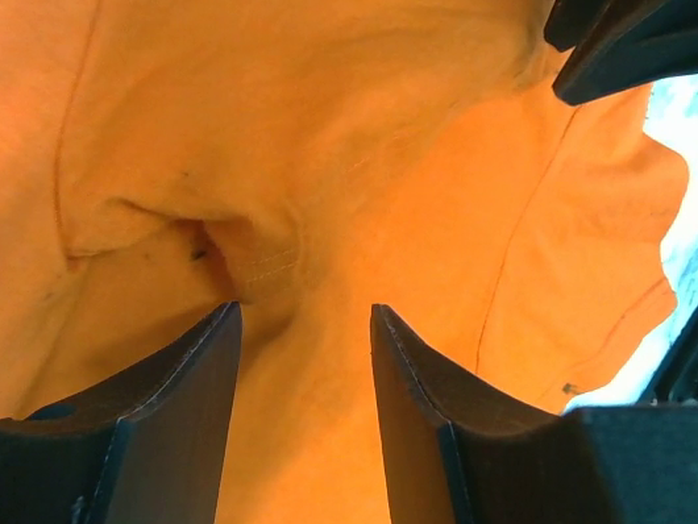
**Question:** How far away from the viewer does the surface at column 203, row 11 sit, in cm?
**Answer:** 12.8 cm

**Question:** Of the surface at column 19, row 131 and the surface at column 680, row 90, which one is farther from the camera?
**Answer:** The surface at column 680, row 90

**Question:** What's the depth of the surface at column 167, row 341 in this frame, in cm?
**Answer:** 14.4 cm

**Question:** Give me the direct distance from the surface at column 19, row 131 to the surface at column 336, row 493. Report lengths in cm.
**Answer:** 15.9 cm

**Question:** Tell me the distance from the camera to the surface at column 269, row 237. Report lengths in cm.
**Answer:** 14.2 cm

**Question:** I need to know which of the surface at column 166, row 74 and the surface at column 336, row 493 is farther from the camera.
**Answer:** The surface at column 336, row 493

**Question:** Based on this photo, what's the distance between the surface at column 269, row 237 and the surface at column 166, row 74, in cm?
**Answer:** 5.0 cm

